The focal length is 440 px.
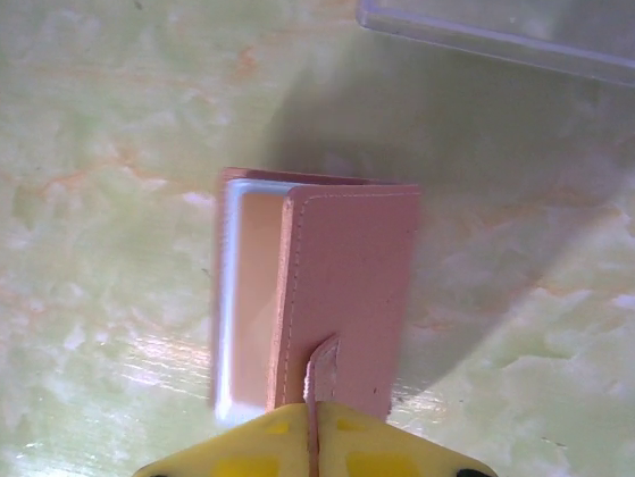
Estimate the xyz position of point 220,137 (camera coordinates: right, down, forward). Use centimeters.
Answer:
(-4.0, -4.1, 18.2)

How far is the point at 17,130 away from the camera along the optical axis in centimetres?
19.3

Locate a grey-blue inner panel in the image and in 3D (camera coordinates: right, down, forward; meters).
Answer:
(242,284), at (-0.029, 0.018, 0.168)

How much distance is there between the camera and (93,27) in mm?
182

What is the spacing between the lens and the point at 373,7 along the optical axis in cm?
16.7

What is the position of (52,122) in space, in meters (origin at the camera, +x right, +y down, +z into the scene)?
(-0.116, -0.051, 0.190)

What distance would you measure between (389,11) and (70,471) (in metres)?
0.26

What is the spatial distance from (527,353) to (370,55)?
134mm

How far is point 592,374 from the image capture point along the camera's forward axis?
178 millimetres

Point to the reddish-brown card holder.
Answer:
[347, 274]

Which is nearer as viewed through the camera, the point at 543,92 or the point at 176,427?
the point at 543,92

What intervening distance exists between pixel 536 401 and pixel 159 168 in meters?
0.19

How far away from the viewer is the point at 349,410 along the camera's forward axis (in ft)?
0.28

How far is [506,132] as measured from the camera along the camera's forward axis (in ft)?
0.56

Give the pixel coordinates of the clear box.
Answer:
(517, 18)

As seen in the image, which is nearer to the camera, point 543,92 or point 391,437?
point 391,437

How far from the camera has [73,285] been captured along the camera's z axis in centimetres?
20.0

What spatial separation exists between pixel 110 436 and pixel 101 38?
0.18 meters

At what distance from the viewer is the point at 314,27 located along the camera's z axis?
17.2 centimetres

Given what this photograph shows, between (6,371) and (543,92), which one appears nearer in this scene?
(543,92)
